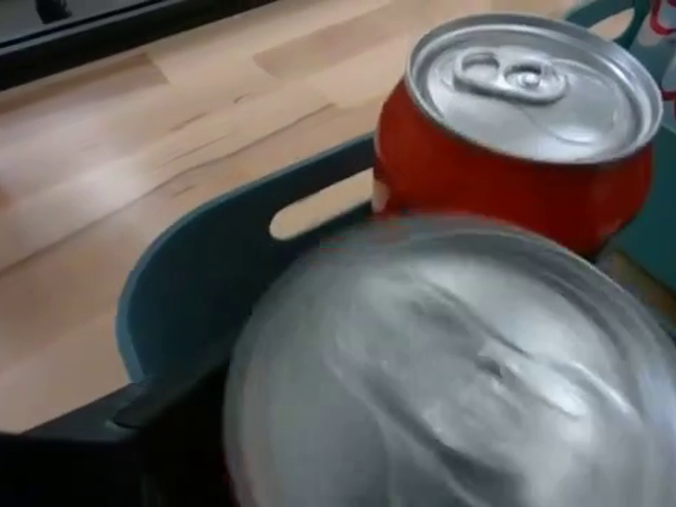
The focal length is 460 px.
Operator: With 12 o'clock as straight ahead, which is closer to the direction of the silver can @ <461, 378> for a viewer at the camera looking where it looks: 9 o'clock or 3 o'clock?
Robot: 3 o'clock
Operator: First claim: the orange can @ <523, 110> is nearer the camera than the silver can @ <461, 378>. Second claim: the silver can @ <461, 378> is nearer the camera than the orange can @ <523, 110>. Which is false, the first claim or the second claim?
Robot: the first claim
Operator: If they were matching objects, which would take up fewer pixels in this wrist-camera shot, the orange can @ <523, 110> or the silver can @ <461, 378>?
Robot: the orange can
